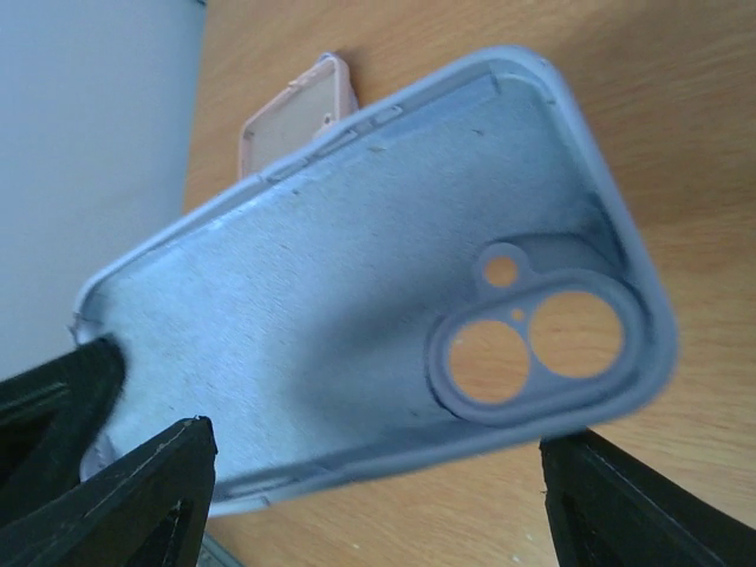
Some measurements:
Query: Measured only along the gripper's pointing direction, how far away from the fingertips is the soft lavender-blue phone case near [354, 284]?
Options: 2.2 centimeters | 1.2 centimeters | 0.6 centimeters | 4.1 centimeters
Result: 2.2 centimeters
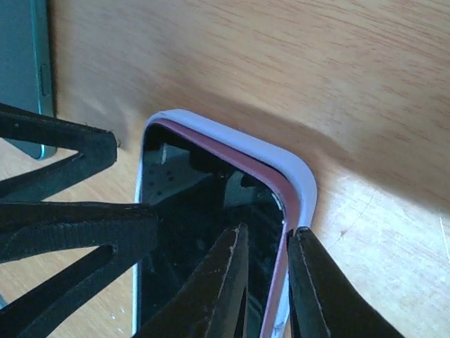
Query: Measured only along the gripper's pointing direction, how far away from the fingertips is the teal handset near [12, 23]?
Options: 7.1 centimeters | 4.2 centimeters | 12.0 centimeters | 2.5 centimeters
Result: 12.0 centimeters
